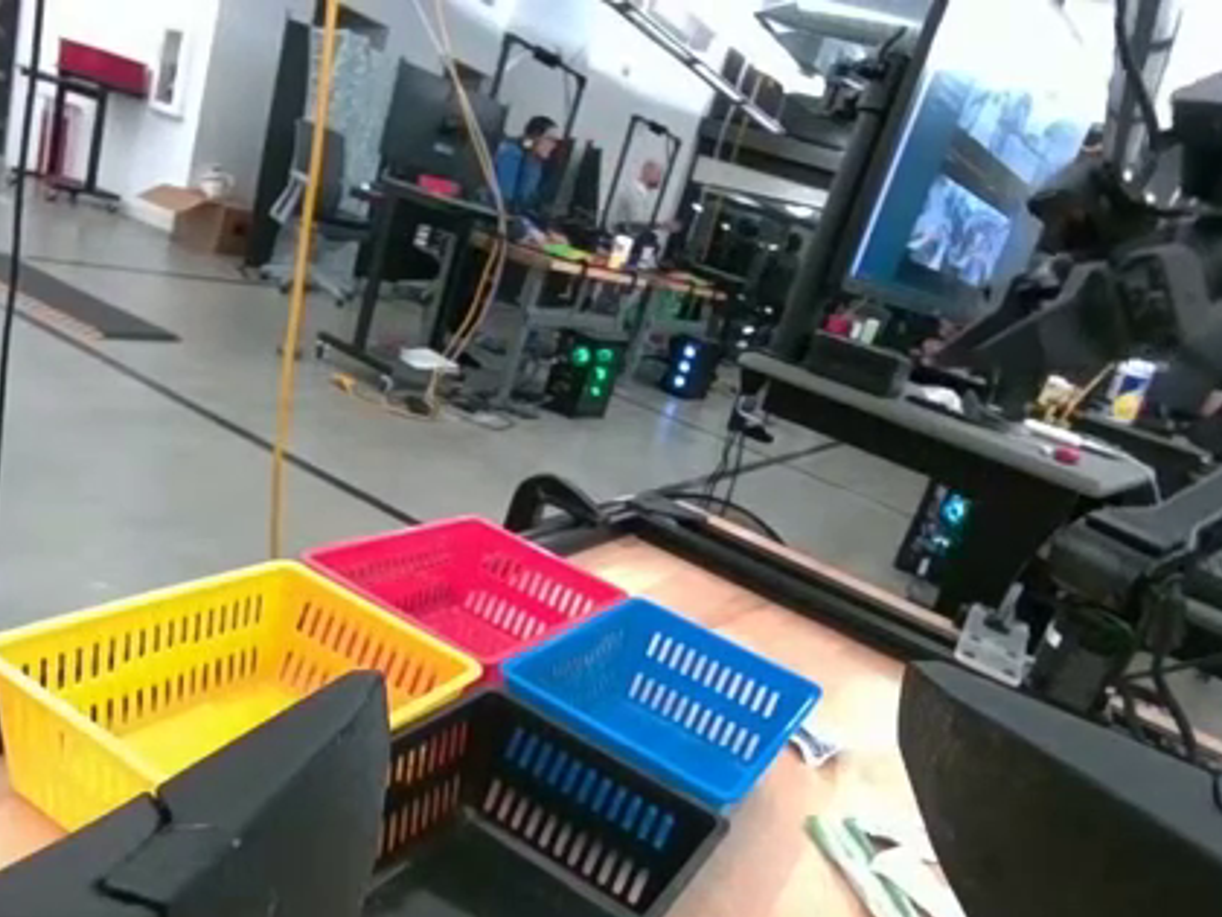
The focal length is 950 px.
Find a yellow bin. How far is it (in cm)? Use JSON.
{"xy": [146, 679], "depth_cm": 36.3}
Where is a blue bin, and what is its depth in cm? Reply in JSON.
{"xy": [650, 685], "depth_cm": 51.4}
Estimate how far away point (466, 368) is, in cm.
415.4
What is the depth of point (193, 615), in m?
0.376
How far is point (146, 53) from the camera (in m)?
4.560
